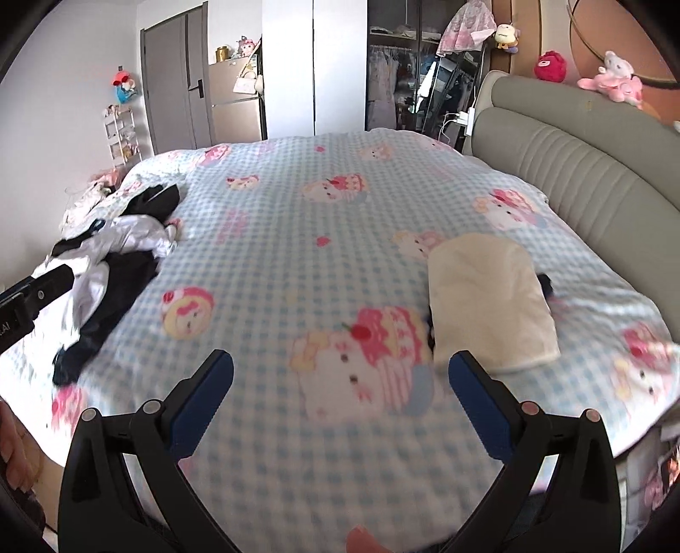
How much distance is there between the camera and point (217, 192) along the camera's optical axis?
78.0 cm

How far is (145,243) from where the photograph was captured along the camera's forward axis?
50.1 centimetres

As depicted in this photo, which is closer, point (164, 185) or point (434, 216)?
point (434, 216)

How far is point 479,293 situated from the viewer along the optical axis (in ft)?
1.171

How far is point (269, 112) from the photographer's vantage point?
1775mm

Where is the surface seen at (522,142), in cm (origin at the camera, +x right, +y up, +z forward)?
(77.3, 56.7, 79.0)

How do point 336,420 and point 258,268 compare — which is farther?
point 258,268

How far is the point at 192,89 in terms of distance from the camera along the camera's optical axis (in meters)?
1.912

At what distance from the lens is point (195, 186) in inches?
32.54

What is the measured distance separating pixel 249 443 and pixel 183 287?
34.0cm

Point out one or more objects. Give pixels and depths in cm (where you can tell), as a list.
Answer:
- grey padded headboard (565, 141)
- bed cover (298, 238): 58.1 cm

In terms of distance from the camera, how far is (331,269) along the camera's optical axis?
50.3 cm

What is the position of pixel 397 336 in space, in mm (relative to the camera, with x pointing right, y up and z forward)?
(90, -89, 386)

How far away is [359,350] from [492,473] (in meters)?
0.258

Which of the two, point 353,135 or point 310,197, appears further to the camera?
point 353,135

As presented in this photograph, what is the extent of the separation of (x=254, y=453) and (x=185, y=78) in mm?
3165

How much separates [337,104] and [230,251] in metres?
1.761

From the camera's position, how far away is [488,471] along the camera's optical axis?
0.209 metres
